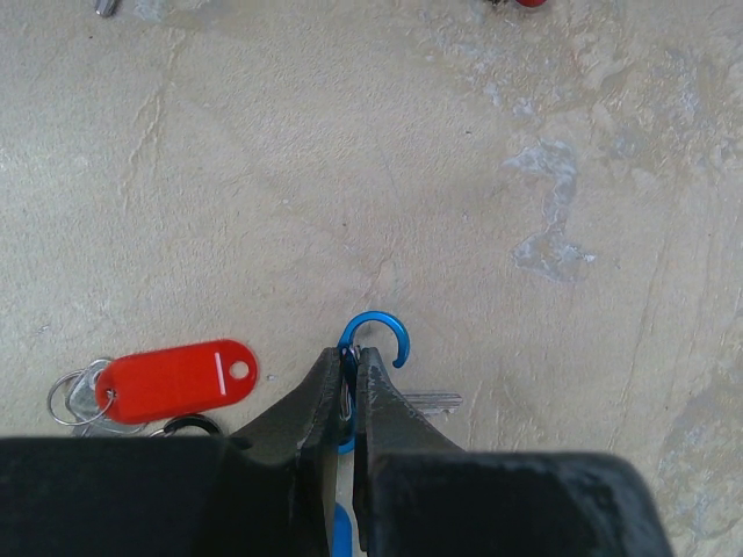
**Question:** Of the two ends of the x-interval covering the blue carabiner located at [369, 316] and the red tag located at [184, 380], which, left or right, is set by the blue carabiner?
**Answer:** right

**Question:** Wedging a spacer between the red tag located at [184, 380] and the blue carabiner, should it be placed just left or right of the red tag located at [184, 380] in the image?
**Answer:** right

